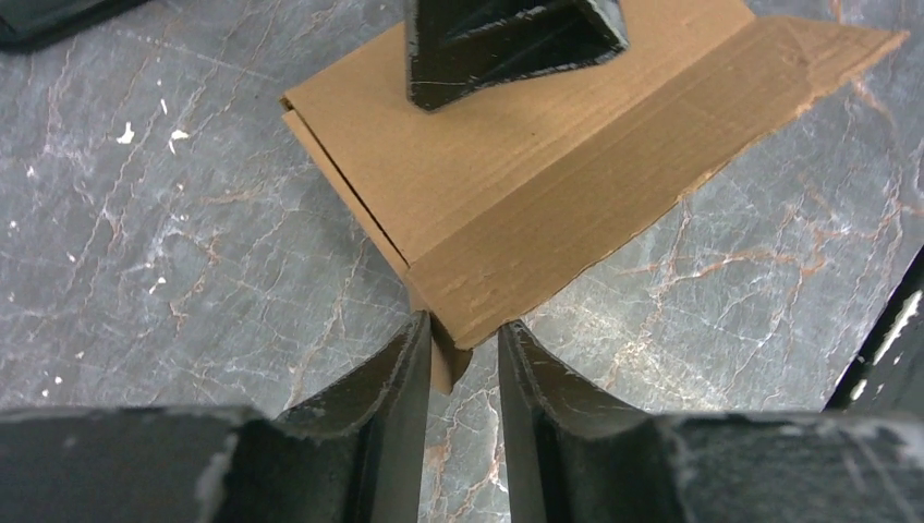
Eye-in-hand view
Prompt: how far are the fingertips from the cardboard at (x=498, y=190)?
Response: 51 mm

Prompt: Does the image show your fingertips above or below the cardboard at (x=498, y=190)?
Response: below

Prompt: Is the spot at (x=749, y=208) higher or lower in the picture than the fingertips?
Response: higher

